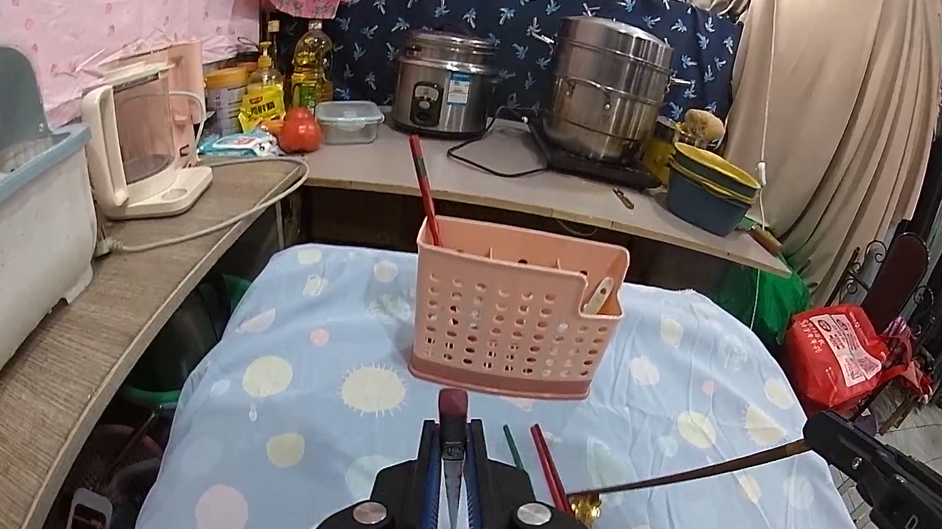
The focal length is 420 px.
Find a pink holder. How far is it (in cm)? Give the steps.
Pixel: (520, 316)
Opposite edges: (416, 296), (615, 328)
Span in pixels = sqrt((615 - 416)^2 + (328 - 296)^2) = 202 px
Real span ≈ 17.9 cm
Depth = focal length * real span / span in pixels = 420 * 17.9 / 202 = 37.2 cm
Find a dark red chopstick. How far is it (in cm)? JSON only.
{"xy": [452, 424], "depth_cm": 11.5}
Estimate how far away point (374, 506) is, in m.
0.077
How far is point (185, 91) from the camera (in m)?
0.509
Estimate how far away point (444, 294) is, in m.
0.351
